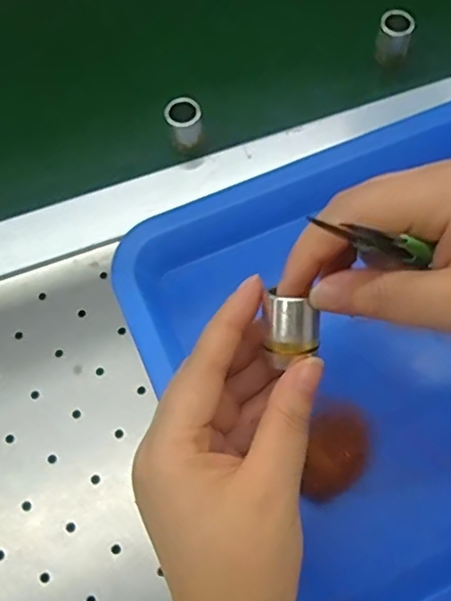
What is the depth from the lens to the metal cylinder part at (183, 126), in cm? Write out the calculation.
Edges: (183, 96), (183, 149)
Real size across the line of sight: about 3.5 cm
Size in the image = 149 - 96 = 53 px
Focal length: about 580 px
Depth = focal length * real size / size in the image = 580 * 3.5 / 53 = 38.3 cm
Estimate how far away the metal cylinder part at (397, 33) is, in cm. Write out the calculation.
Edges: (398, 8), (385, 64)
Real size across the line of sight: about 4.0 cm
Size in the image = sqrt((398 - 385)^2 + (64 - 8)^2) = 57 px
Depth = focal length * real size / size in the image = 580 * 4.0 / 57 = 40.7 cm
